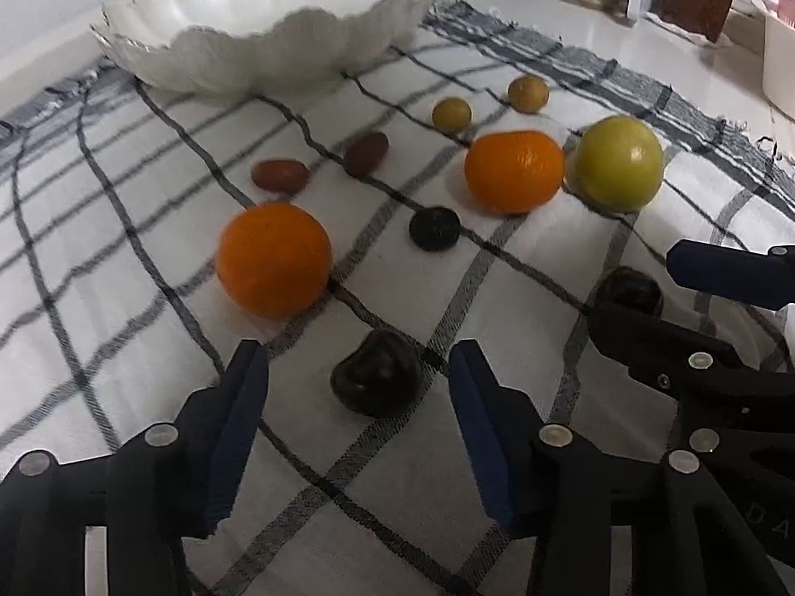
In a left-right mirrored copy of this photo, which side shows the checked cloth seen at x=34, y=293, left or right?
right

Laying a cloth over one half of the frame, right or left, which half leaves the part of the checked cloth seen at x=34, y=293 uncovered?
right

